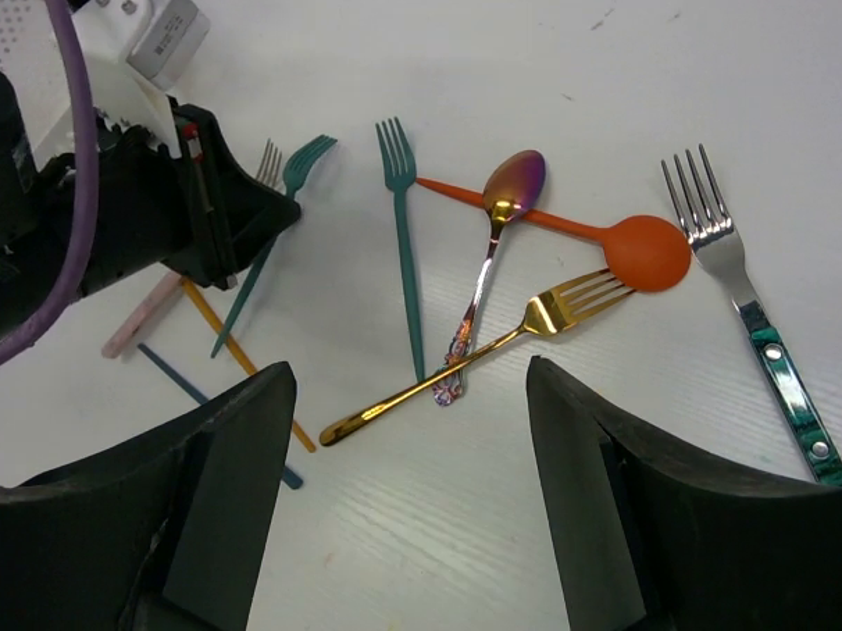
Input: In this picture, the orange stick at (202,303) is left of the gripper or right?
Output: left
Input: How far ahead along the tool axis is the orange stick at (202,303) from the TCP (centimeters)? Leave out the unit.
Output: 18
Input: which way to nudge the arm for the teal fork at (302,161), left or right
Output: left
